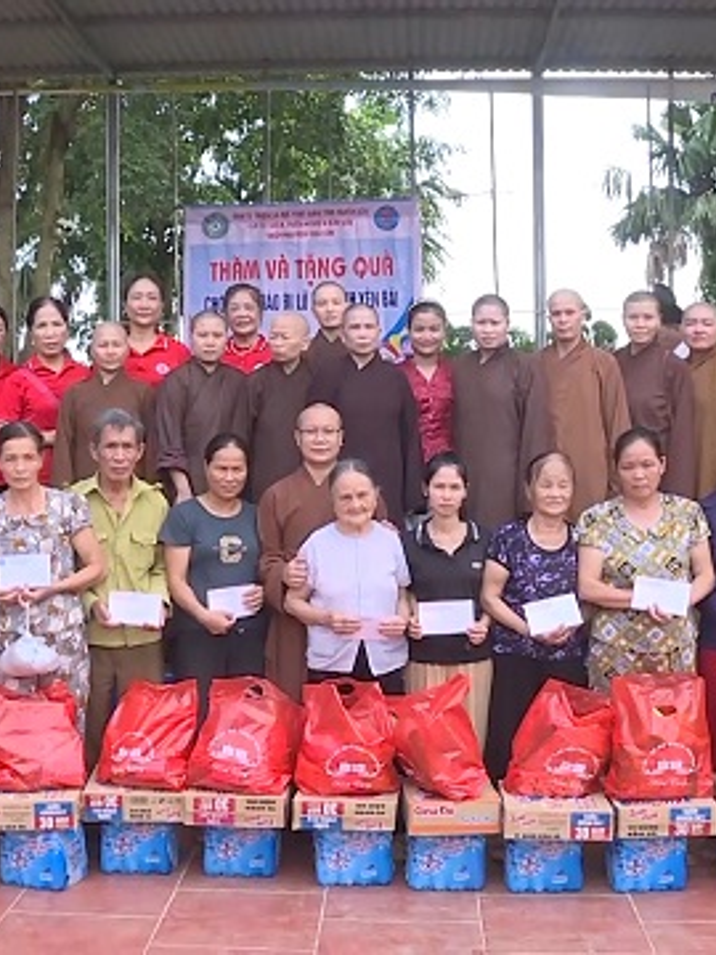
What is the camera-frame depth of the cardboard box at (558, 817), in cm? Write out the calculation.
Edge pixels: (501, 817), (614, 818)
True size parallel to the image plane ≈ 32.9 cm
Apparent size = √((614 − 501)² + (818 − 817)²) = 113 px
Focal length ≈ 1330 px
Distance from the camera = focal length × true size / apparent size = 1330 × 32.9 / 113 = 387.2 cm
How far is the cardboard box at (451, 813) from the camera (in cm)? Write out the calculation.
Edge pixels: (403, 809), (501, 813)
True size parallel to the image plane ≈ 29.2 cm
Apparent size = √((501 − 403)² + (813 − 809)²) = 98 px
Distance from the camera = focal length × true size / apparent size = 1330 × 29.2 / 98 = 396.3 cm
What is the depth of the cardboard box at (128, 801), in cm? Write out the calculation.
Edge pixels: (83, 801), (186, 803)
True size parallel to the image plane ≈ 31.2 cm
Apparent size = √((186 − 83)² + (803 − 801)²) = 103 px
Distance from the camera = focal length × true size / apparent size = 1330 × 31.2 / 103 = 402.9 cm
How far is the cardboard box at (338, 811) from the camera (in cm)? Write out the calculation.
Edge pixels: (291, 811), (398, 812)
True size parallel to the image plane ≈ 31.8 cm
Apparent size = √((398 − 291)² + (812 − 811)²) = 107 px
Distance from the camera = focal length × true size / apparent size = 1330 × 31.8 / 107 = 395.3 cm
